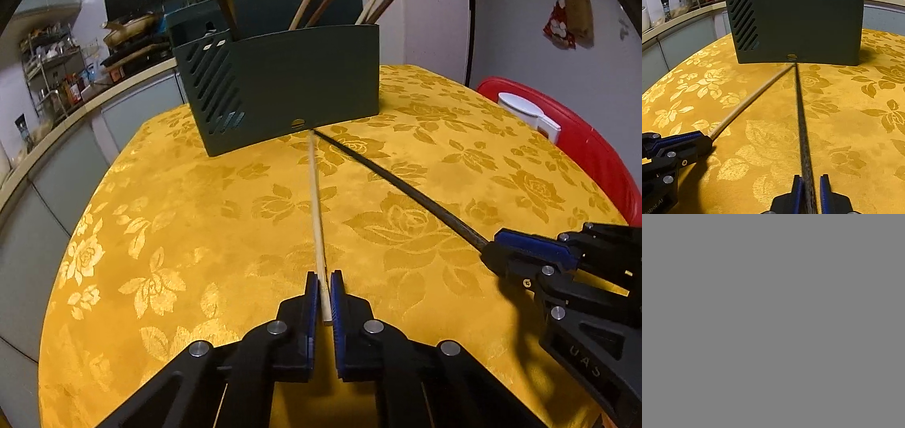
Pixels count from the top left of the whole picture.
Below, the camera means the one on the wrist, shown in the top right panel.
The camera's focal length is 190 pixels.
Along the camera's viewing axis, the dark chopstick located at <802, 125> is 6.7 inches out.
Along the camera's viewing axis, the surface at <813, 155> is 5.6 inches out.
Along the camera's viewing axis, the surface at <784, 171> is 5.3 inches out.
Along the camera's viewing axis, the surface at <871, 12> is 29.4 inches out.
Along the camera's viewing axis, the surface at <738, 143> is 6.6 inches out.
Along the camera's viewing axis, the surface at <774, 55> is 11.7 inches out.
